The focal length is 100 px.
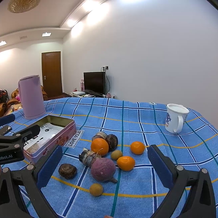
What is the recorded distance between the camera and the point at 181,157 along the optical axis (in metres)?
0.22

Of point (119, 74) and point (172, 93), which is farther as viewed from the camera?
point (119, 74)

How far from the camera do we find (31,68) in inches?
119.25

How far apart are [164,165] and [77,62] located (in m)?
3.22

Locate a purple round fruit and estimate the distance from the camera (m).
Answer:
[103, 169], 0.161 m

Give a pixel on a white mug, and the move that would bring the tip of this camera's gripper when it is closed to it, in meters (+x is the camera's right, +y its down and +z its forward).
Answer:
[175,118], offset (0.248, -0.014, 0.190)

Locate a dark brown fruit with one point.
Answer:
[67,171]

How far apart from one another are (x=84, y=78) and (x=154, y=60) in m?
1.65

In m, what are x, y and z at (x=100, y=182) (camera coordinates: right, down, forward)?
(-0.016, 0.148, 0.169)

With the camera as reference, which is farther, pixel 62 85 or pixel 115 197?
pixel 62 85

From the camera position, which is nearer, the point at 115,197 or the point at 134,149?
the point at 115,197

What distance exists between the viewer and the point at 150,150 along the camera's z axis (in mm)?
100

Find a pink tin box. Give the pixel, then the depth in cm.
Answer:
(50,132), 33.1 cm

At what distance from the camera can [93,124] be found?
401 mm

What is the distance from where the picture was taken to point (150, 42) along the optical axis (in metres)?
1.12

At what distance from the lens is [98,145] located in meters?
0.23

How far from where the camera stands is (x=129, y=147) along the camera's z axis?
276 millimetres

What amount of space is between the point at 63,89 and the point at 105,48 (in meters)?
3.06

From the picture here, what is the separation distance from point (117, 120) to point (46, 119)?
0.30m

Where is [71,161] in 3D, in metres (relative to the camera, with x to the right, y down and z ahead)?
(-0.092, 0.129, 0.218)

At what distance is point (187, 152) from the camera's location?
231mm
